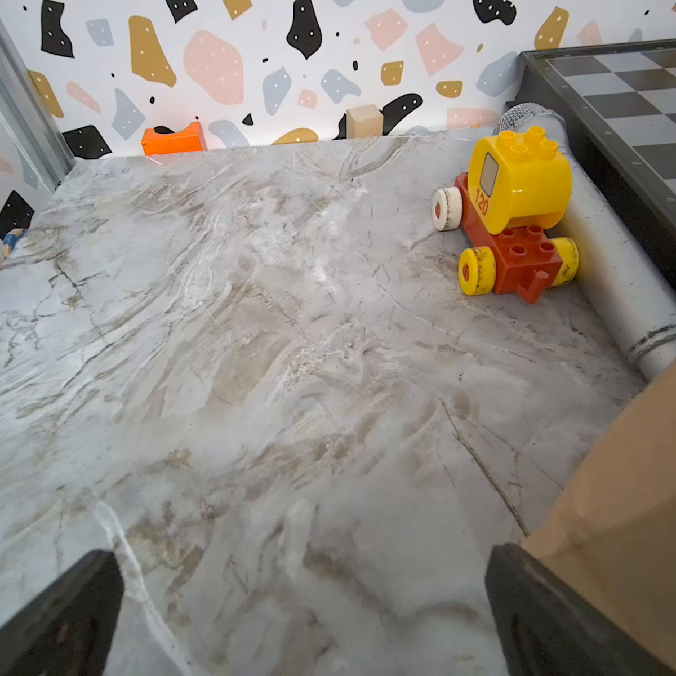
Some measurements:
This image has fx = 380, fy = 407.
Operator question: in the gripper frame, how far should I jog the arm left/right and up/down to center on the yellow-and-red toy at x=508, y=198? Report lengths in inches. The in-plane displacement from the gripper axis to the yellow-and-red toy at x=508, y=198 amounts to 4.3 in right and 2.6 in up.
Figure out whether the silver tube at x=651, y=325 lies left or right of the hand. Pretty sure it's right.
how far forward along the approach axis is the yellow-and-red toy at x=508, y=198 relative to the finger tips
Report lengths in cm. 15.4 cm ahead.
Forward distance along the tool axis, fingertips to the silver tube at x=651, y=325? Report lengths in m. Around 0.101 m forward.
